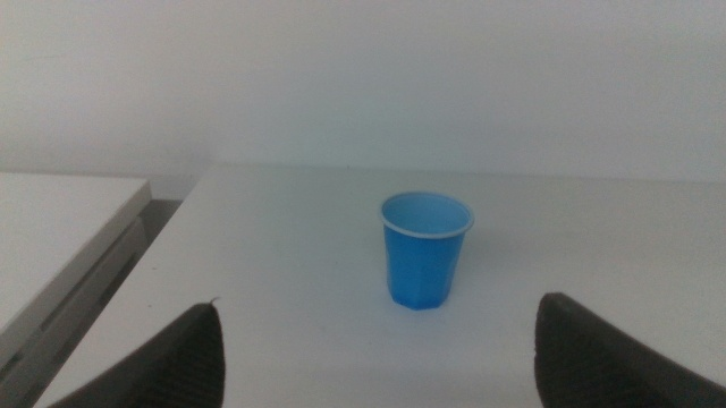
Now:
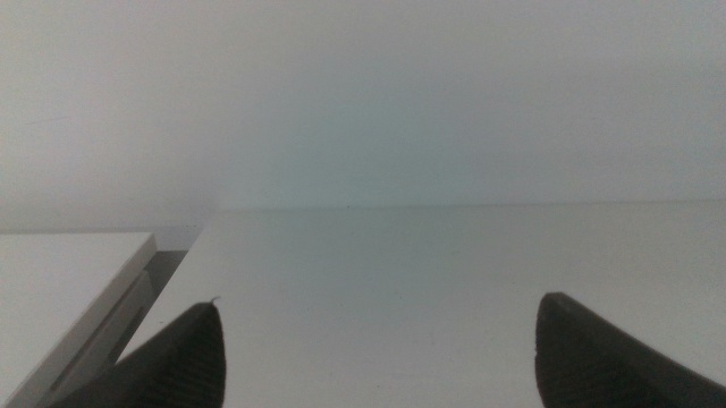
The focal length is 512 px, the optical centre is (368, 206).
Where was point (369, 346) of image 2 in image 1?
[361, 309]
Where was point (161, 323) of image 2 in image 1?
[153, 271]
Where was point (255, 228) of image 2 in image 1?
[253, 183]
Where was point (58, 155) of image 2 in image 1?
[54, 93]
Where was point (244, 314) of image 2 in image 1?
[238, 269]
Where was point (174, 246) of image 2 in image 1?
[169, 195]
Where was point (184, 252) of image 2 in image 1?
[179, 201]
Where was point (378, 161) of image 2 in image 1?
[382, 124]
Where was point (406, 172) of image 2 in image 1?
[410, 138]
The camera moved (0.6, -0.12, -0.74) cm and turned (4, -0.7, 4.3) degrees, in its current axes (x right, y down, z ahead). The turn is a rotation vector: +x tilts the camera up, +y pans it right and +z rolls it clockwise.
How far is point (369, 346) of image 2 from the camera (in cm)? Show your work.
Same point in image 1: (361, 309)
Lens distortion: small
Corrected for the turn = (361, 309) rotated by (-4, 0.7, -4.3) degrees = (376, 347)
Shift in x = 376 - 369 = 7 px, too small to triangulate
Depth by eye: about 40.7 cm
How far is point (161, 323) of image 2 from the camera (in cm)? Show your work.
Same point in image 1: (153, 271)
Lens distortion: small
Corrected for the turn = (153, 271) rotated by (-4, 0.7, -4.3) degrees = (165, 323)
Shift in x = 165 - 161 = 4 px, too small to triangulate
Depth by eye: about 44.7 cm
